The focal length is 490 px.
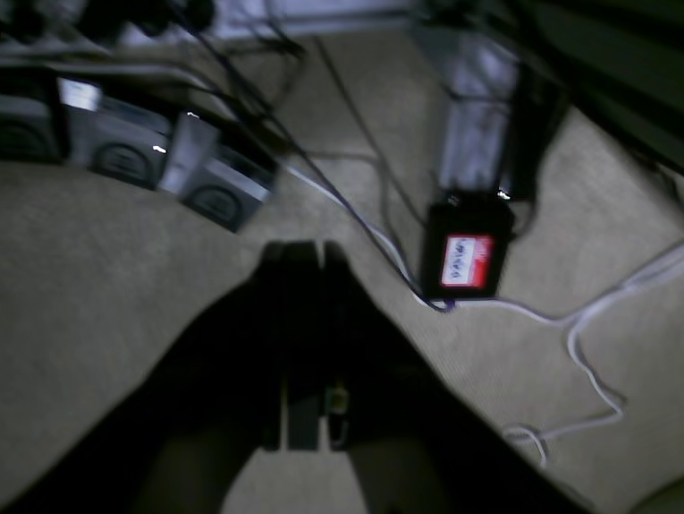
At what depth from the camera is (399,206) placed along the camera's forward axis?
0.657m

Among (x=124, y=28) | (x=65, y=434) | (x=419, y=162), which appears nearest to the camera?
(x=124, y=28)

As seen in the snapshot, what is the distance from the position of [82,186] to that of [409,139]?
16.75 inches

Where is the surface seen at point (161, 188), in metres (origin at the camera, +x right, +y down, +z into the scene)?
(-0.225, -0.085, 0.589)

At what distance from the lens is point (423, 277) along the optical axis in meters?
0.657

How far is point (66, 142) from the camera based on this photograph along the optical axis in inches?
21.53

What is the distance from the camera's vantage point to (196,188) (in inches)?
23.17

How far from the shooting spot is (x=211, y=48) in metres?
0.530

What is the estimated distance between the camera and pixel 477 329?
828 millimetres

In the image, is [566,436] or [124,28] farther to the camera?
[566,436]

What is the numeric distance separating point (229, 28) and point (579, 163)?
0.488m

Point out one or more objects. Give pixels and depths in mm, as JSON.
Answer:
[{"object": "red-white label", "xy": [467, 255], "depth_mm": 623}, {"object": "power strip", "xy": [10, 30], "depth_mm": 440}]

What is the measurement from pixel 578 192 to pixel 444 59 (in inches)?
12.46

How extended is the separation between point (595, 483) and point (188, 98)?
3.620 feet

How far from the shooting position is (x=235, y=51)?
53.7cm

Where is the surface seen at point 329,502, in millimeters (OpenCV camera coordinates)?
(-26, 483, 937)

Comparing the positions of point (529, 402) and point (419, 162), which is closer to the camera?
point (419, 162)

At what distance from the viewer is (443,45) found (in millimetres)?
506
